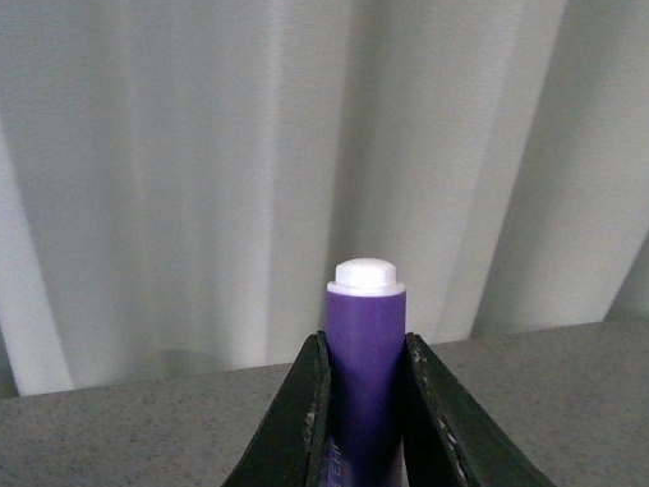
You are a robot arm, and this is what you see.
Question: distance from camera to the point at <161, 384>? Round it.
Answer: around 41 centimetres

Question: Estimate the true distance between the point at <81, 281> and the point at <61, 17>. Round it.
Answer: around 17 centimetres

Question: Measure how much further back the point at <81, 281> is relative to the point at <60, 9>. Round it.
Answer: around 8 centimetres

